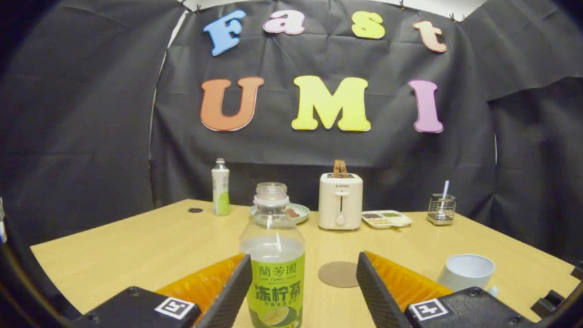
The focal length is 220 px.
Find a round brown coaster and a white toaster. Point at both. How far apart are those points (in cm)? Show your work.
Round brown coaster: pixel (337, 274), depth ≈ 36.4 cm
White toaster: pixel (340, 191), depth ≈ 60.8 cm
Difference across the image ≈ 15.9 cm
Depth difference = 60.8 − 36.4 = 24.4 cm
Straight-line distance = √(difference across the image² + depth difference²) = √(15.9² + 24.4²) = 29.1 cm
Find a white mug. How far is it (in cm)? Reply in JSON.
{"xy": [468, 269], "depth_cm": 18.8}
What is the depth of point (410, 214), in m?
0.755
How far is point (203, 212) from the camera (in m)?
0.724
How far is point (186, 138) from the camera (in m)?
0.920
